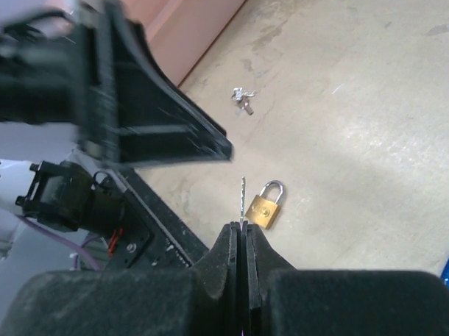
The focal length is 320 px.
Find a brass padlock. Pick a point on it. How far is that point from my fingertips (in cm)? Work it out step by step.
Where the fingertips would meet: pixel (243, 220), depth ~ 14.8 cm
Brass padlock: pixel (261, 212), depth ~ 38.0 cm
Ahead = object depth - fingertip depth = 38.0 - 14.8 = 23.2 cm
Right of the fingertips ~ 1.9 cm
Down from the fingertips ~ 3.2 cm
Straight-line distance = sqrt(ahead**2 + right**2 + down**2) = sqrt(23.2**2 + 1.9**2 + 3.2**2) = 23.5 cm
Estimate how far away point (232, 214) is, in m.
0.419
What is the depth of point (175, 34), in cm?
54.0
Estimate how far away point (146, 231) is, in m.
0.479
